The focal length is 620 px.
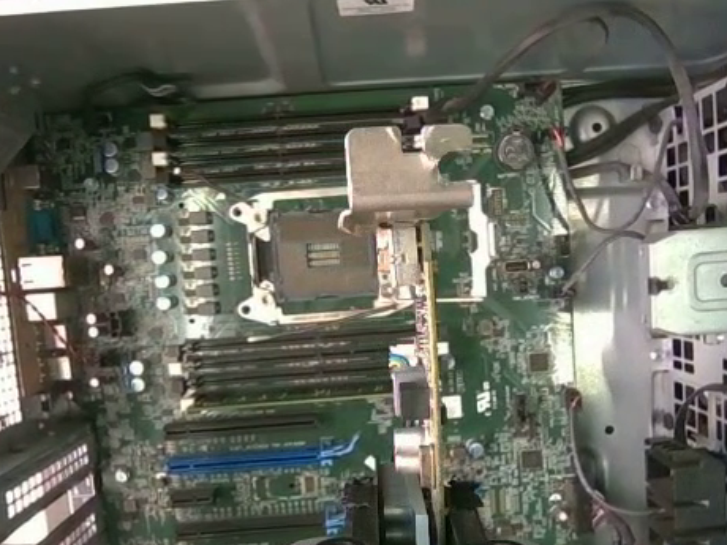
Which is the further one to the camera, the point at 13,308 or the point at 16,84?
the point at 13,308

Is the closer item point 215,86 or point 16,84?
point 16,84

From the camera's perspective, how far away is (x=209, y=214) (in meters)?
0.36

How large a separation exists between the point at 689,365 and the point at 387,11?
0.843ft

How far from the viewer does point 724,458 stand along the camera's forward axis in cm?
30.5

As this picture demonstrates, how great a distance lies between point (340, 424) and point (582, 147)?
0.22 m

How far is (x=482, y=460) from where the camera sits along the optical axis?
1.191ft

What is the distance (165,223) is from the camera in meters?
0.36

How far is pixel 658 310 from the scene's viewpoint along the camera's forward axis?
283mm

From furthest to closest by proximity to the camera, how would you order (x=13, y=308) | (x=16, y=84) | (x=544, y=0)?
1. (x=13, y=308)
2. (x=16, y=84)
3. (x=544, y=0)

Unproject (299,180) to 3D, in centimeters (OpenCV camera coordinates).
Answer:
(-3.6, -5.1, 35.9)

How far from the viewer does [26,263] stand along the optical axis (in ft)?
1.09

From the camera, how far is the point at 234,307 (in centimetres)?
36.0

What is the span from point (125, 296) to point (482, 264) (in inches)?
8.02

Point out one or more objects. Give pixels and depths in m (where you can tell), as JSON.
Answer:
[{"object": "square CPU socket", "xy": [316, 256], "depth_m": 0.359}, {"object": "gpu", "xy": [429, 375]}]

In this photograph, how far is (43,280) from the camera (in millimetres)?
332

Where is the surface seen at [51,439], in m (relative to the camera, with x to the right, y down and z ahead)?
(-0.167, 0.089, 0.327)

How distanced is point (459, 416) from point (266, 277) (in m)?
0.14
